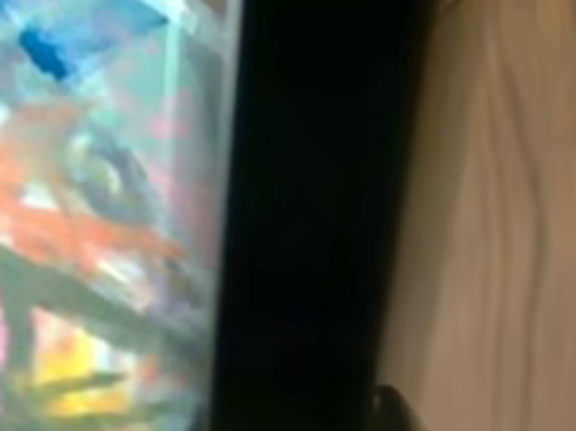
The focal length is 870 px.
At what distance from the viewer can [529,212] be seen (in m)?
0.459

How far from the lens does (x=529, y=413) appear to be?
0.371 m

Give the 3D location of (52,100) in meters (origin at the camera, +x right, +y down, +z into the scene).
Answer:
(-0.252, -0.124, 0.918)

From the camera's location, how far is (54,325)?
115.7 cm

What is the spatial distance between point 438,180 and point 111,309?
64.2 centimetres

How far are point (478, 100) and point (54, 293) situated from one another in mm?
700

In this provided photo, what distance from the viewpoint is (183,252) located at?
1.023 meters

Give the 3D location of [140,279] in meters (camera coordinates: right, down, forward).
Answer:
(-0.179, 0.076, 1.064)

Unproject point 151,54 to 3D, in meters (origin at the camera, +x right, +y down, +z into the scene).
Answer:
(-0.137, -0.161, 0.857)

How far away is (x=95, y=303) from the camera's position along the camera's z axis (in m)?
1.112

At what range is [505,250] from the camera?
457mm

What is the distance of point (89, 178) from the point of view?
978 millimetres

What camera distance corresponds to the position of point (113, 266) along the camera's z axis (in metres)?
1.060

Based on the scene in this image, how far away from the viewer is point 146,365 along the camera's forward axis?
116.9 cm
